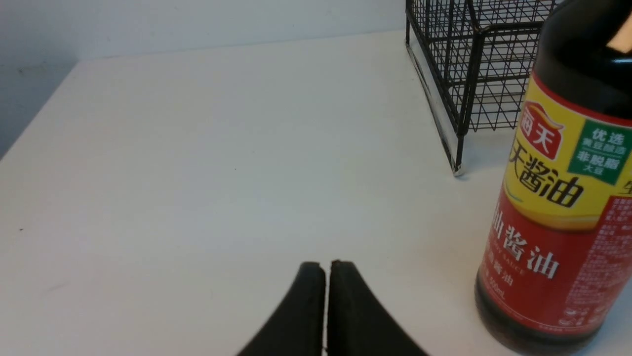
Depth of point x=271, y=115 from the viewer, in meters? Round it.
0.40 meters
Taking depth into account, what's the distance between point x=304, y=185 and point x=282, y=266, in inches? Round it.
3 inches
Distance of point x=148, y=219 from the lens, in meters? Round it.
0.31 meters
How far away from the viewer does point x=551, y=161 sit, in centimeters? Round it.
16 centimeters
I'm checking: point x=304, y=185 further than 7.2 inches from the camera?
Yes
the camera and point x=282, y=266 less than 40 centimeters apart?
Yes
